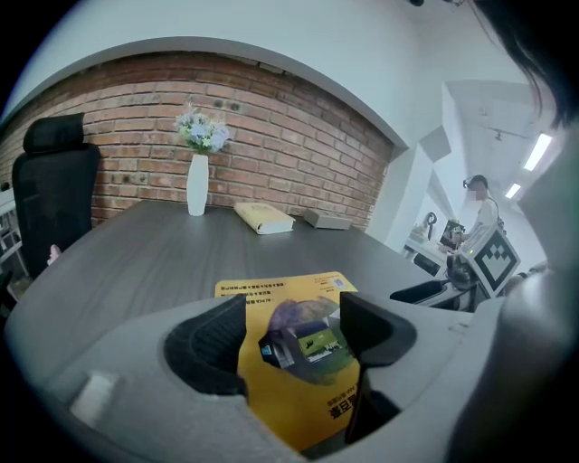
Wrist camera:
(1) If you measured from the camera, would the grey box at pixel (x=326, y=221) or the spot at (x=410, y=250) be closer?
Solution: the grey box at pixel (x=326, y=221)
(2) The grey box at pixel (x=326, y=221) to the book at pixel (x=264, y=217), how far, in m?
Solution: 0.308 m
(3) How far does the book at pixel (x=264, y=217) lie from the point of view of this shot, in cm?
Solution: 46.3 cm
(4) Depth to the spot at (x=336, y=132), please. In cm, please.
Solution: 62.0 cm
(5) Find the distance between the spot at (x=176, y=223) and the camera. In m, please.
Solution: 0.346 m
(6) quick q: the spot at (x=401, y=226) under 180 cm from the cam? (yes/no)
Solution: yes
